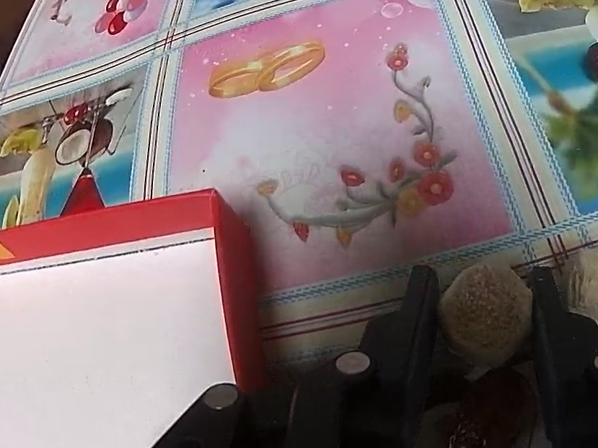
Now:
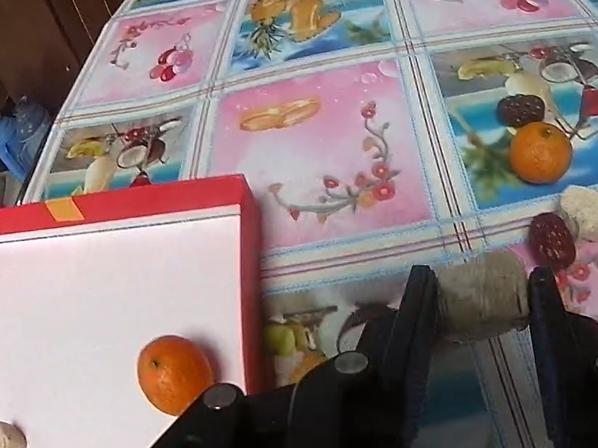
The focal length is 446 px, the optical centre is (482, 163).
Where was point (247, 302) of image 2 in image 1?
hidden
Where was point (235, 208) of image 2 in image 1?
[207, 232]
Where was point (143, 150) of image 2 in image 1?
[86, 136]
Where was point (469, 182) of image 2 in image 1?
[561, 171]
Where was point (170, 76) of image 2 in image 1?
[120, 27]
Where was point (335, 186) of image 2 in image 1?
[360, 182]
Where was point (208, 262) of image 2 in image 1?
[184, 319]
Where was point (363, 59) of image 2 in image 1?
out of view
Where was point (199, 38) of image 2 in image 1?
out of view
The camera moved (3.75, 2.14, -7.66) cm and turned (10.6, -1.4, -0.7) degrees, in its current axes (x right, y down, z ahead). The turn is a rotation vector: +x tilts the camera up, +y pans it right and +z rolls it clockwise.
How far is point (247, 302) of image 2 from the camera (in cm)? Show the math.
Same point in image 1: hidden, so can't triangulate
Depth by eye ≈ 15.2 cm
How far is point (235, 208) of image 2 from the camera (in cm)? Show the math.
Same point in image 1: (207, 232)
Lens distortion: too large to triangulate
Depth by eye ≈ 19.6 cm
